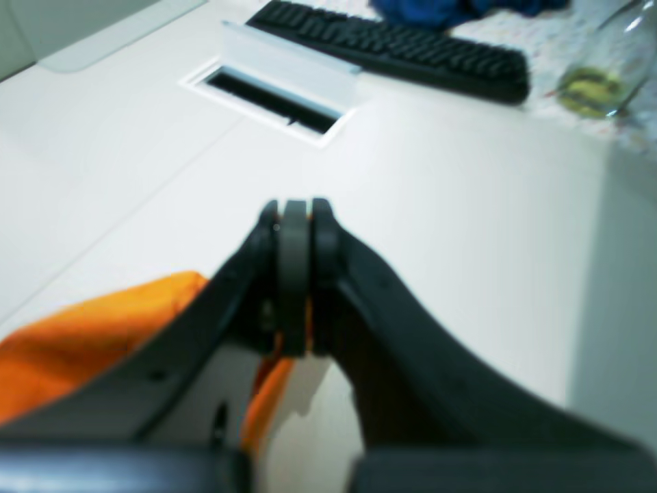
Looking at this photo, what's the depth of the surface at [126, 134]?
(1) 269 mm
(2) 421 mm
2
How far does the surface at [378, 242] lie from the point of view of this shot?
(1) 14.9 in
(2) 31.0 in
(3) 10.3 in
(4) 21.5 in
1
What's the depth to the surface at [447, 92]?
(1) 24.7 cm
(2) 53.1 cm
2
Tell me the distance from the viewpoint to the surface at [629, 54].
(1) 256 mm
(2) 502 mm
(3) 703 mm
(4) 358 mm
2
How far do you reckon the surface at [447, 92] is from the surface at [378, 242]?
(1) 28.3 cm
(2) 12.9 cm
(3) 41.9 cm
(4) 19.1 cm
1
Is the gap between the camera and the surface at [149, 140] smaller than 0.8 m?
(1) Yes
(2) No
1
